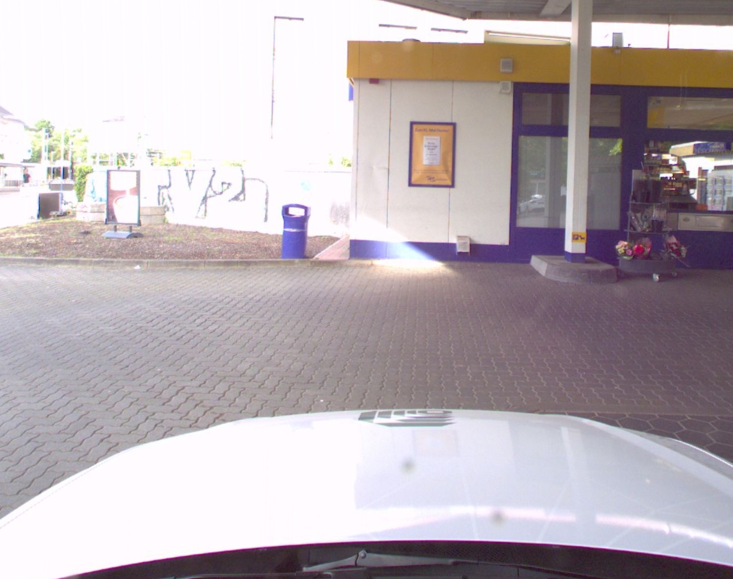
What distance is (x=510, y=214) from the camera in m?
9.15

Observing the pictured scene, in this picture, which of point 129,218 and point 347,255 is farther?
point 129,218

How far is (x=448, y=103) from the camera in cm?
891

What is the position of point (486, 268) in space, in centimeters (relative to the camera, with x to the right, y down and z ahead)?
(186, -32, 876)

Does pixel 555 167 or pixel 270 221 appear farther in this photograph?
pixel 270 221

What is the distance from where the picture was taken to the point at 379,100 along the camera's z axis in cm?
901

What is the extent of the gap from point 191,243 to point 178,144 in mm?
28865

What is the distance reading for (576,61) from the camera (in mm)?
7751

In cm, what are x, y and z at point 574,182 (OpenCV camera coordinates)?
(306, -154, 808)

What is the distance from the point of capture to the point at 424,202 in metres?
9.23

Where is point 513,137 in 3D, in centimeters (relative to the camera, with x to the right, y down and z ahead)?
(241, -243, 893)

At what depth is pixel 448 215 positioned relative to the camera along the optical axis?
30.3 ft

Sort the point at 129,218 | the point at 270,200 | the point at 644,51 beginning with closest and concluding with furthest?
the point at 644,51
the point at 129,218
the point at 270,200

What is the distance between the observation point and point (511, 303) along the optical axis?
6.77 metres

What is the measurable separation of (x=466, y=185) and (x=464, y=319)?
3535 mm

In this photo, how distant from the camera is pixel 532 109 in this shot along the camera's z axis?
8.88 metres

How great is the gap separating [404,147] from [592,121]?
10.1 ft

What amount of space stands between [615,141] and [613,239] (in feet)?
5.18

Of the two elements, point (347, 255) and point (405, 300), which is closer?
point (405, 300)

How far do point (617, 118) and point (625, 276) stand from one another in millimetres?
2613

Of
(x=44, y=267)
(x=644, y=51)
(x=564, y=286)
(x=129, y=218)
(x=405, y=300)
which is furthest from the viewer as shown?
(x=129, y=218)

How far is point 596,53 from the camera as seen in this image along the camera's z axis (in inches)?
334

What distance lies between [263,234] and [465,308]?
10018mm
